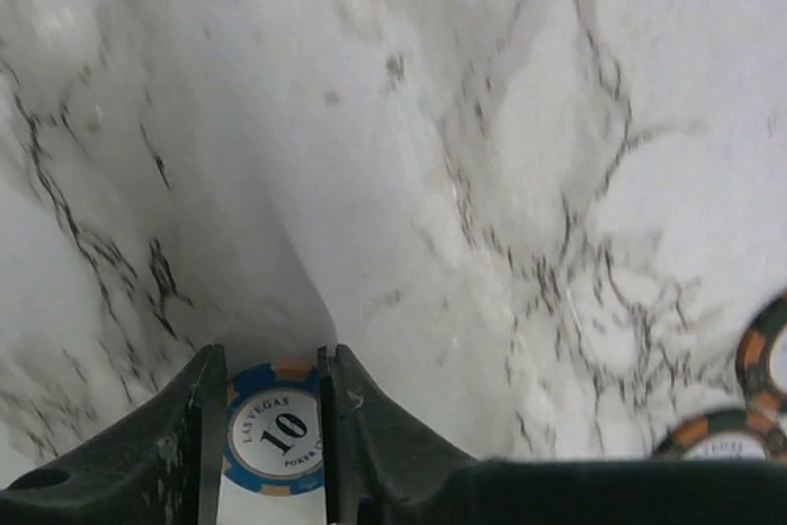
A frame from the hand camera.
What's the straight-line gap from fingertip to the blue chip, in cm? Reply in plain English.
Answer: 3.0 centimetres.
